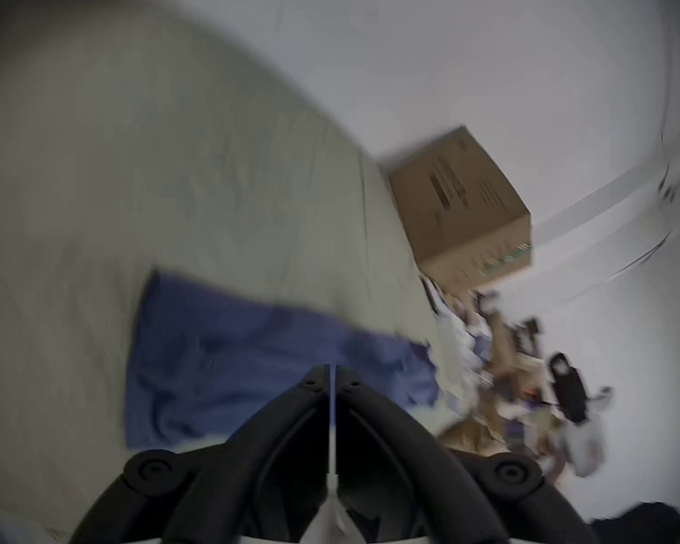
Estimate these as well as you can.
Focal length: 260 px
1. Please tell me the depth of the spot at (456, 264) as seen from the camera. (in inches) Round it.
approx. 40 in
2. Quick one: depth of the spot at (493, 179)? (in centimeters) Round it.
approx. 88 cm
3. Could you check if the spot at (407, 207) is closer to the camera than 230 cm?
yes
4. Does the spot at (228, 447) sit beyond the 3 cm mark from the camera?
yes
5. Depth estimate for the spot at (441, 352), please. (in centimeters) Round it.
approx. 88 cm
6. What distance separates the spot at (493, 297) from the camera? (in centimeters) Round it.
approx. 278 cm
